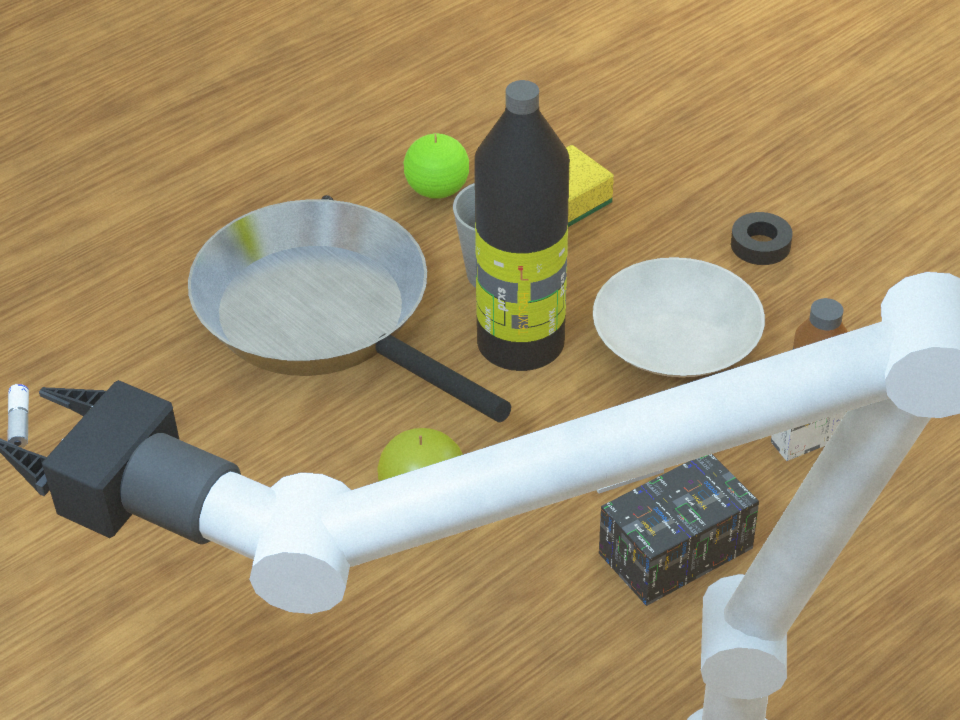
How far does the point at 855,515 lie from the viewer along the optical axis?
139.2 cm

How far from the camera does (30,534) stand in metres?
1.844

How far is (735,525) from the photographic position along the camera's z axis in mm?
1780

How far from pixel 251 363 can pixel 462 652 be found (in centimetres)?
41.2

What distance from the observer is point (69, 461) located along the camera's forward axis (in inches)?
54.18

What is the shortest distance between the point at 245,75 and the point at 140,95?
4.84 inches

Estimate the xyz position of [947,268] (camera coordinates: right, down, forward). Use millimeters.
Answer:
(485, -95, 2089)

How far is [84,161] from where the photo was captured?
222.8 centimetres

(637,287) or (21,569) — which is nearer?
(21,569)

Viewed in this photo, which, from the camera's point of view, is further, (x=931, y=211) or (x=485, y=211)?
(x=931, y=211)

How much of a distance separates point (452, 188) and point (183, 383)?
1.223 feet

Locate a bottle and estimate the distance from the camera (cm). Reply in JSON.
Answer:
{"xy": [521, 235], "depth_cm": 186.4}

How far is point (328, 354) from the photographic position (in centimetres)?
200.2

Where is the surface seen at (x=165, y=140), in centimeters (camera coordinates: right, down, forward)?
(-35.1, -24.5, 225.3)

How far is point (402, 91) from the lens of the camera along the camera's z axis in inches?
91.04

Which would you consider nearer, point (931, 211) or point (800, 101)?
point (931, 211)

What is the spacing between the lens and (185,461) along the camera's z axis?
4.498 feet
